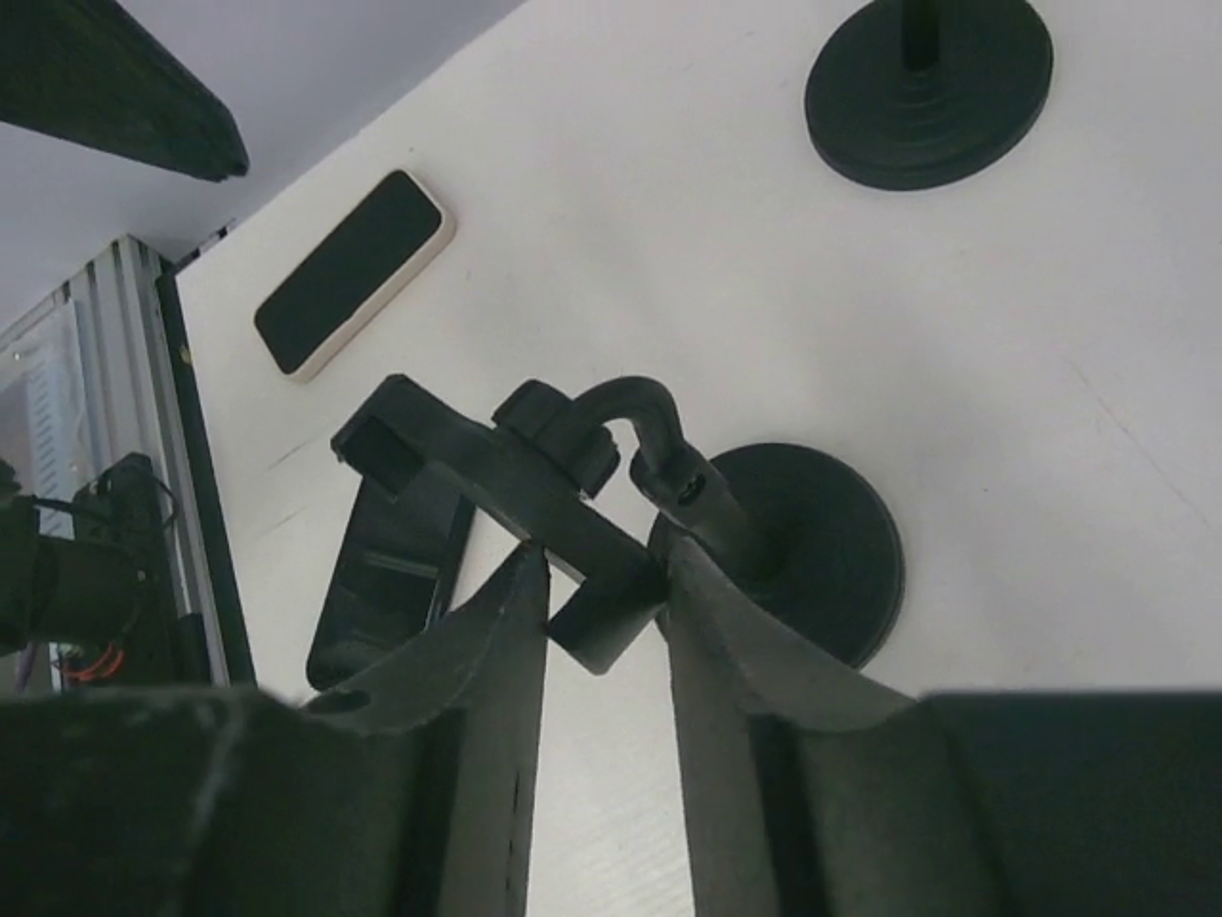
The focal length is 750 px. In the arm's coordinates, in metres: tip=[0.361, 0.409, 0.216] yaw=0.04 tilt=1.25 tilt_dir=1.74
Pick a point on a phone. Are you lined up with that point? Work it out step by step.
Phone: pixel (396, 230)
Where the gripper would land, going straight down: (606, 556)
Gap right in the image ≈ -0.219 m
Gap up in the image ≈ 0.267 m
Image right, in the arm's axes = (cos(yaw), sin(yaw)) = (cos(0.04), sin(0.04)) = (0.999, 0.040)
Image up, in the arm's axes = (-sin(yaw), cos(yaw)) = (-0.040, 0.999)
Move = gap right * image right + gap up * image up = -0.219 * (0.999, 0.040) + 0.267 * (-0.040, 0.999) = (-0.229, 0.258) m
New position = tip + move = (0.361, 0.409) + (-0.229, 0.258) = (0.132, 0.667) m
Length of the move = sqrt((-0.229)^2 + 0.258^2) = 0.345 m
Lined up (within 0.02 m)? 0.345 >= 0.02, so no
